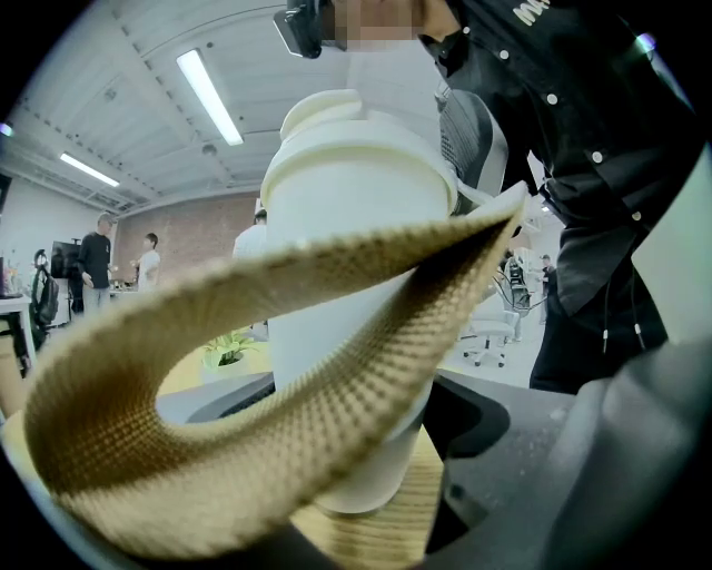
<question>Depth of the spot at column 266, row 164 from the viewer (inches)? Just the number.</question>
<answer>92.0</answer>
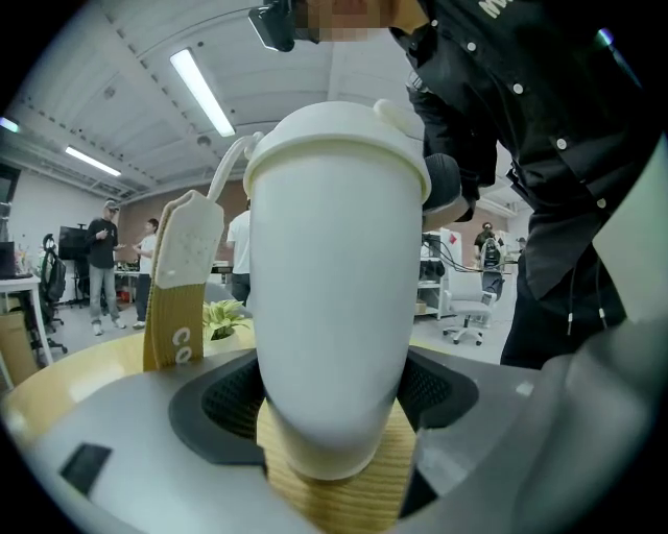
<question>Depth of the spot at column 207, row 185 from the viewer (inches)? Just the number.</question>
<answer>98.3</answer>
